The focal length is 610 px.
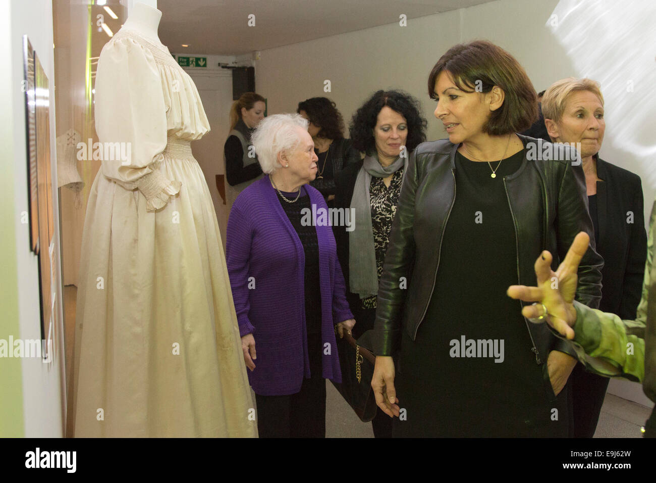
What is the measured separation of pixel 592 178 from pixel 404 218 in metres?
0.95

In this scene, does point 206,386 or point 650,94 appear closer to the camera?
point 206,386

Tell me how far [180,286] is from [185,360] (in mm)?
240

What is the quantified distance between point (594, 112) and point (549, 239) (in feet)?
3.24

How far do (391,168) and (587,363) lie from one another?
1.72 m

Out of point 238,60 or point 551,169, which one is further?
point 238,60

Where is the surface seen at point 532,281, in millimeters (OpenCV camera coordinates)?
(528, 104, 1570)

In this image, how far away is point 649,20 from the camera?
3.68 m

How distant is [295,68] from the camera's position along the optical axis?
696 centimetres

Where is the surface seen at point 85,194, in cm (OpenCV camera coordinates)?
(-107, -21, 267)

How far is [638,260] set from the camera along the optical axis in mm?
2225

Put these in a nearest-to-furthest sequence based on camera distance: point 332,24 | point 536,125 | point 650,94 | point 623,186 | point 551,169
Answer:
point 551,169 → point 623,186 → point 536,125 → point 650,94 → point 332,24

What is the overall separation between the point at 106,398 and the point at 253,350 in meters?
0.57

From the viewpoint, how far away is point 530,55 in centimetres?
448

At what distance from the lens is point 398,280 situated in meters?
1.74

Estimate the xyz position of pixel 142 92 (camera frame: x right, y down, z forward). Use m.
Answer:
(-0.57, -0.46, 1.87)

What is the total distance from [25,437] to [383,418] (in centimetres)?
166

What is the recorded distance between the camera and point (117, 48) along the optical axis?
188 cm

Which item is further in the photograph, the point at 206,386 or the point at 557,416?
the point at 206,386

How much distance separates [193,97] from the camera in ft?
6.80

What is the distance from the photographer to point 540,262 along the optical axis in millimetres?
1021

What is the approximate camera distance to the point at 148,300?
1887mm

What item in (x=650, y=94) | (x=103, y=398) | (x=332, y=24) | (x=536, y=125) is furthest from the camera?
(x=332, y=24)
